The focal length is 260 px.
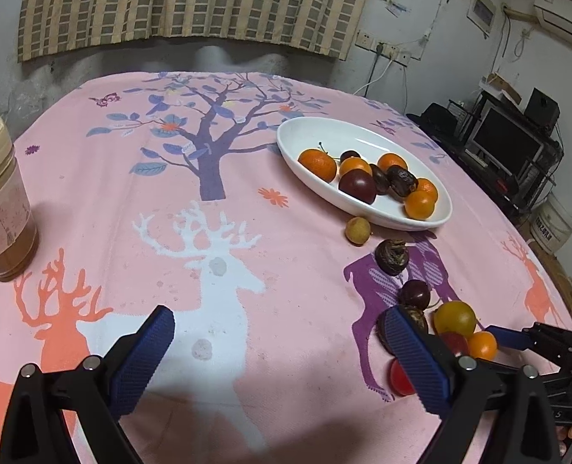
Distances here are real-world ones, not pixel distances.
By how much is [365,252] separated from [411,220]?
0.187 feet

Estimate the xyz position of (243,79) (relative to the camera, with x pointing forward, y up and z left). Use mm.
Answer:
(552, 371, 102)

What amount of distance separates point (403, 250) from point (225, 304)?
16.2cm

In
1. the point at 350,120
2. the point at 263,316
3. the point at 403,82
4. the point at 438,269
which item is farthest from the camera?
the point at 403,82

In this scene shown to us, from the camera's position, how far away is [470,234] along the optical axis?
12.64 inches

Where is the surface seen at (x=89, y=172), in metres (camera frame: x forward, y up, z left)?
(0.220, 0.067, 0.213)

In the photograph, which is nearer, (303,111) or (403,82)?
(303,111)

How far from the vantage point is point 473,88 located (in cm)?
116.7

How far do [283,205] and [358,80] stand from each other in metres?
1.169

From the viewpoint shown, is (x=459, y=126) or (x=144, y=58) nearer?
(x=144, y=58)

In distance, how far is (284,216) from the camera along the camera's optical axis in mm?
244

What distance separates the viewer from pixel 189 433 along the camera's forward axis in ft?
0.336

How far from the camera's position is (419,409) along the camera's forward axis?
0.136 metres

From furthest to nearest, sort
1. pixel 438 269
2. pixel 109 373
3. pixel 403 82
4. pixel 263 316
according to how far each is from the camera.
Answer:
pixel 403 82, pixel 438 269, pixel 263 316, pixel 109 373

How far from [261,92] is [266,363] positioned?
527mm

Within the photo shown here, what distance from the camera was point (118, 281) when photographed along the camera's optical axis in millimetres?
154

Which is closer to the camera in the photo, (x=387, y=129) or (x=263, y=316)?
(x=263, y=316)

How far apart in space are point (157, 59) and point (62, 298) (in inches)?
41.38

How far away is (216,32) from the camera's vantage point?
766 millimetres

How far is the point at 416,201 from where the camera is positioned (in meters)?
0.274

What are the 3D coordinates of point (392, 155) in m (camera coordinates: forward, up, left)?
(0.331, 0.107, -0.149)

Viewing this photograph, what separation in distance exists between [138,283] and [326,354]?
0.139 m

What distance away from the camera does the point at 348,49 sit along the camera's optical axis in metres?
0.848
